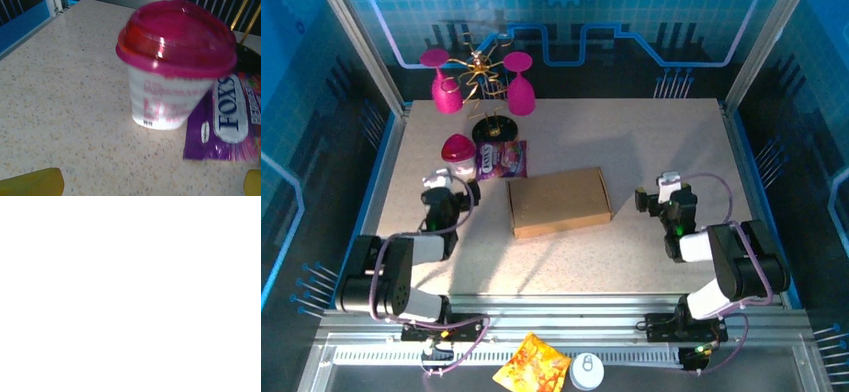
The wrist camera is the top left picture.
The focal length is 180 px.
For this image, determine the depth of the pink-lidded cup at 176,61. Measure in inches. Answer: Approximately 4.9 inches
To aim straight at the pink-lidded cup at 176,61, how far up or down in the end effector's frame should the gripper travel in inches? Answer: Up 1.8 inches
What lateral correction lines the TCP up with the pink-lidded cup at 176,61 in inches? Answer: Right 0.6 inches
